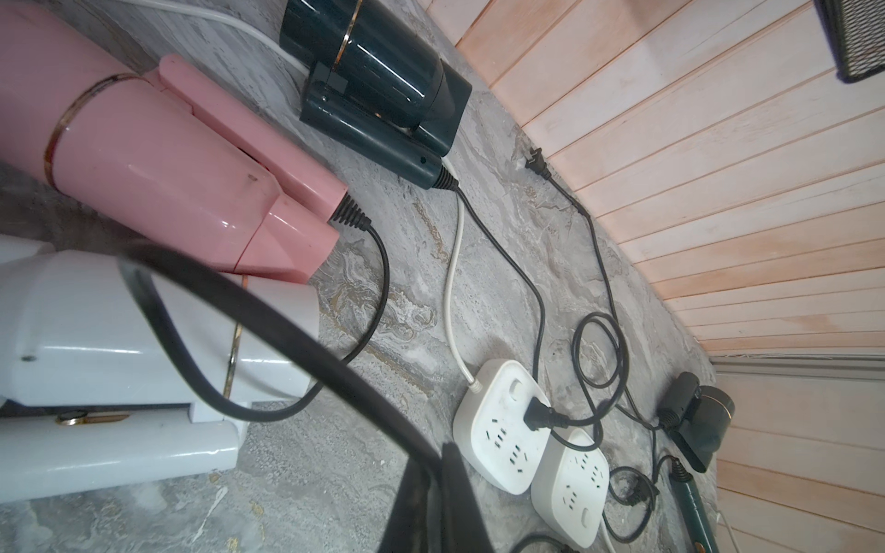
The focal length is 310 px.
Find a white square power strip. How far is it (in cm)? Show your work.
Location: (502, 448)
Opposite edges: (480, 472), (531, 377)
Span in pixels = √((531 - 480)² + (472 - 377)²) = 108 px
Real span ≈ 9.8 cm
Depth = focal length · real span / span in pixels = 310 · 9.8 / 108 = 28.1 cm
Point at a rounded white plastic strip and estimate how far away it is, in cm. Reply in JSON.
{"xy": [474, 386], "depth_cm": 28.6}
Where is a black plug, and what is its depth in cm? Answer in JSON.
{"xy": [536, 164], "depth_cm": 40.0}
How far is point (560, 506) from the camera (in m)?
0.312
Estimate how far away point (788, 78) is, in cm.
31.6
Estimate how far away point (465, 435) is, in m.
0.270
